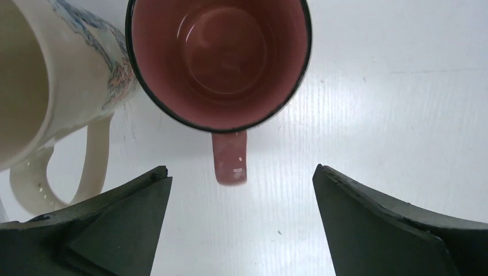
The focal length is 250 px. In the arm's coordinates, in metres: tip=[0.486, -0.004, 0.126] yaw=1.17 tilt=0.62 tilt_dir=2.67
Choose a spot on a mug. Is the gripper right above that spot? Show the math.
Mug: at (219, 51)
Going straight down, the gripper lands at: (241, 131)
Gap right in the picture ≈ -0.019 m
Gap up in the picture ≈ 0.076 m
Picture right, in the arm's axes = (cos(yaw), sin(yaw)) = (cos(1.17), sin(1.17)) = (0.390, 0.921)
Picture up, in the arm's axes = (-sin(yaw), cos(yaw)) = (-0.921, 0.390)
Move = gap right * picture right + gap up * picture up = -0.019 * (0.390, 0.921) + 0.076 * (-0.921, 0.390) = (-0.077, 0.012) m
Goal = tip + move = (0.486, -0.004) + (-0.077, 0.012) = (0.409, 0.008) m
Length of the move = sqrt((-0.077)^2 + 0.012^2) = 0.078 m
Lined up (within 0.02 m)? 0.078 >= 0.02, so no
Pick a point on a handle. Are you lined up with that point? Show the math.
Handle: at (38, 199)
Going straight down, the gripper lands at: (241, 131)
Gap right in the picture ≈ -0.106 m
Gap up in the picture ≈ -0.006 m
Picture right, in the arm's axes = (cos(yaw), sin(yaw)) = (cos(1.17), sin(1.17)) = (0.390, 0.921)
Picture up, in the arm's axes = (-sin(yaw), cos(yaw)) = (-0.921, 0.390)
Move = gap right * picture right + gap up * picture up = -0.106 * (0.390, 0.921) + (-0.006) * (-0.921, 0.390) = (-0.036, -0.100) m
Goal = tip + move = (0.486, -0.004) + (-0.036, -0.100) = (0.450, -0.104) m
Length of the move = sqrt((-0.036)^2 + (-0.100)^2) = 0.106 m
Lined up (within 0.02 m)? 0.106 >= 0.02, so no
